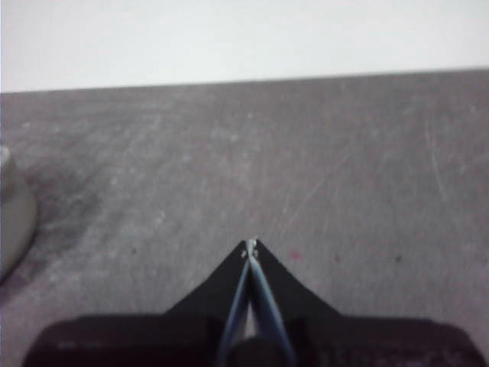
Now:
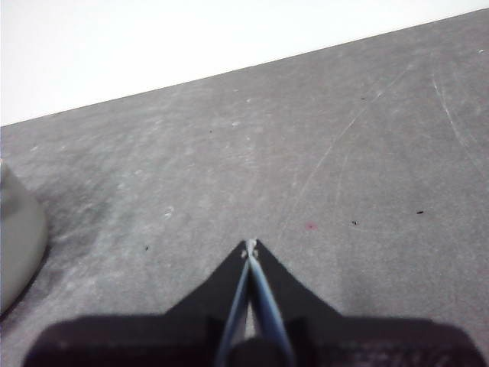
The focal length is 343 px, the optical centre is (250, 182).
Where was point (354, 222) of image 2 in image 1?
[336, 259]
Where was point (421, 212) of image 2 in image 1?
[399, 257]
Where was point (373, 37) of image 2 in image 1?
[375, 75]
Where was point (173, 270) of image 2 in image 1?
[159, 278]
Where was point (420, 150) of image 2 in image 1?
[405, 198]
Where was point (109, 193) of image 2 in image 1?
[101, 187]
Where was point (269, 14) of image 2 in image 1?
[281, 35]
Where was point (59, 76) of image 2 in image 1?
[63, 55]
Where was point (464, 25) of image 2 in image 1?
[461, 80]
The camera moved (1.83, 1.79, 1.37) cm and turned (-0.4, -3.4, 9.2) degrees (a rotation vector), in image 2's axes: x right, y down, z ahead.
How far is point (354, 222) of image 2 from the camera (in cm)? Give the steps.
Match in image 1: (336, 259)
Lens distortion: small
With the camera's turn undone = (336, 259) rotated by (0.4, 3.4, -9.2) degrees = (369, 241)
Shift in y = 241 − 222 = 19 px
Pixels from centre = 241 − 182 = 59 px
Depth = (focal length × move down − pixels from centre × move ahead) / shift = (343 × 1.79 − 59 × 1.37) / 19 = (613.97 − 80.83) / 19 = 533.14 / 19 = 28.1 cm
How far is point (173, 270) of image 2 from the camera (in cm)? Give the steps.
Match in image 1: (159, 278)
Lens distortion: small
With the camera's turn undone = (159, 278) rotated by (0.4, 3.4, -9.2) degrees = (197, 286)
Shift in x = 197 − 173 = 24 px
Pixels from centre = 197 − 250 = -53 px
Depth = (focal length × move right − pixels from centre × move ahead) / shift = (343 × 1.83 − (-53) × 1.37) / 24 = (627.69 − (-72.61)) / 24 = 700.3 / 24 = 29.2 cm
